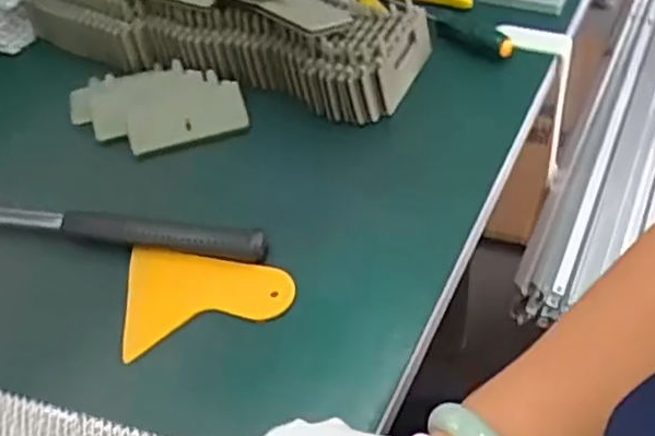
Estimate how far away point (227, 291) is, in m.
0.44
